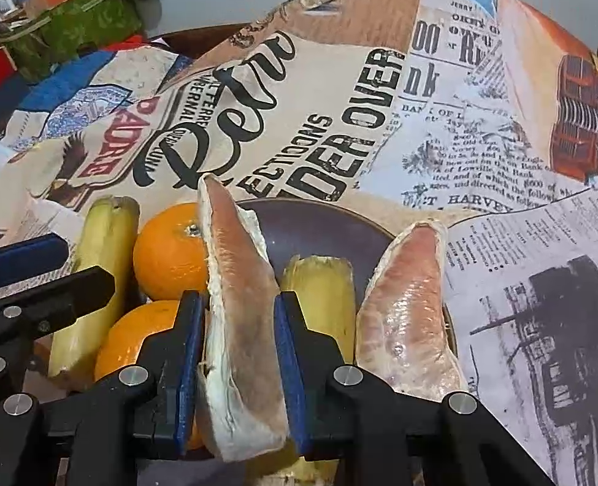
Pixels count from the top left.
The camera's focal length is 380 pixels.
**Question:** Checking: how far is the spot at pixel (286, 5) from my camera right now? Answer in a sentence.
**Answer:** The depth is 508 mm.

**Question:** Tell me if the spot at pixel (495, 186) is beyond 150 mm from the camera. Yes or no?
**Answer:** Yes

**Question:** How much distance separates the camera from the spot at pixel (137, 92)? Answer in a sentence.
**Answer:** It's 764 mm away.

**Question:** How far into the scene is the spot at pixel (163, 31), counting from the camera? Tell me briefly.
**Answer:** 1445 mm, roughly.

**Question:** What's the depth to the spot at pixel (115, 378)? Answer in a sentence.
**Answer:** The depth is 73 mm.

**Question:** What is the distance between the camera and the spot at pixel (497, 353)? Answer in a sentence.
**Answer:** It's 164 mm away.

